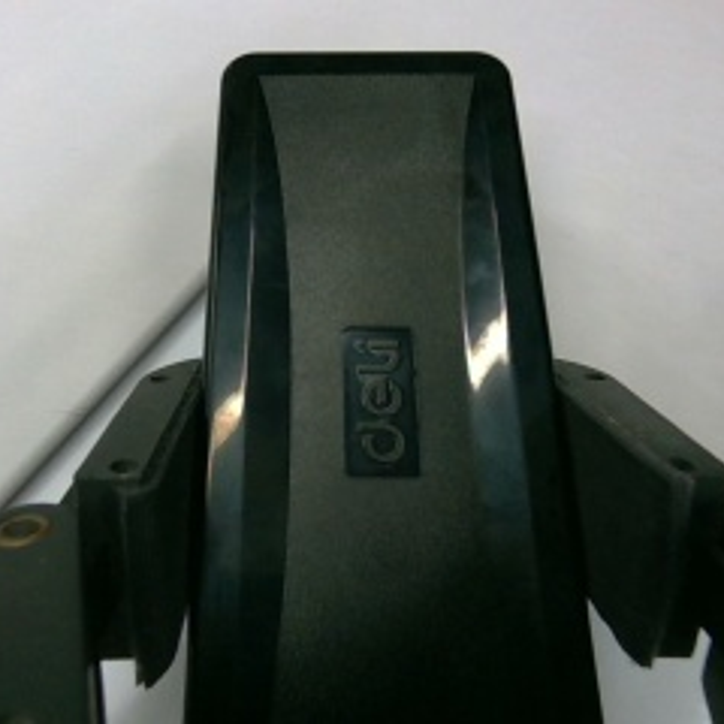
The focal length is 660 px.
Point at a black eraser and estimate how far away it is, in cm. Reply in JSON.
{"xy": [378, 375], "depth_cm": 8.4}
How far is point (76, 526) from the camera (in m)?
0.063
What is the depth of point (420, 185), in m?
0.094
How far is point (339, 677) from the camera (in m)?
0.072
